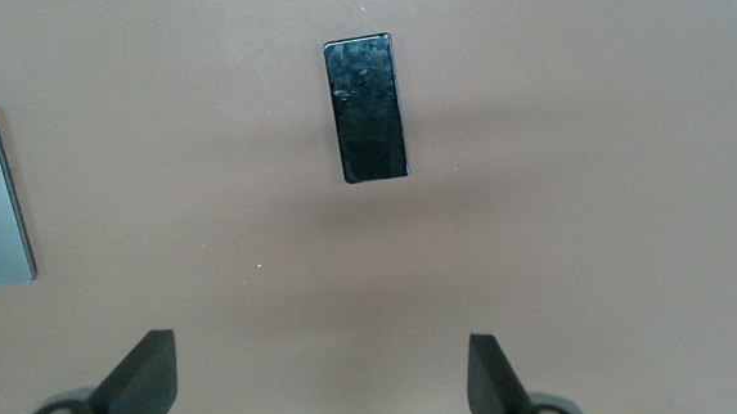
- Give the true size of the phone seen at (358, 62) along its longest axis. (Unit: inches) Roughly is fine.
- 6 inches
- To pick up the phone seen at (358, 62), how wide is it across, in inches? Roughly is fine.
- 3 inches
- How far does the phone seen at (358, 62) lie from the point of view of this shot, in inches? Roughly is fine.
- 21 inches
